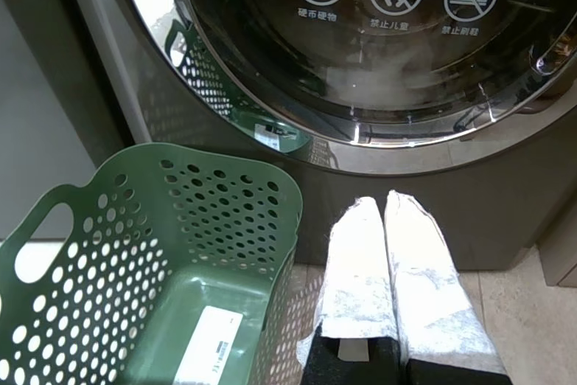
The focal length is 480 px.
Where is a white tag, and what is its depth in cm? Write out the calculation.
Position in the image: (218, 323)
Endpoints: (184, 356), (222, 371)
Size in pixels = sqrt((222 - 184)^2 + (371 - 356)^2) = 41 px
Physical size ≈ 6.8 cm
Distance = focal length * physical size / size in pixels = 480 * 6.8 / 41 = 79.6 cm
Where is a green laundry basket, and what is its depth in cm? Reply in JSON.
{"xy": [166, 275], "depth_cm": 81.4}
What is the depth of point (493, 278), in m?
0.894
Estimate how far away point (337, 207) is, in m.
0.726
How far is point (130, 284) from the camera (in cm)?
72.4
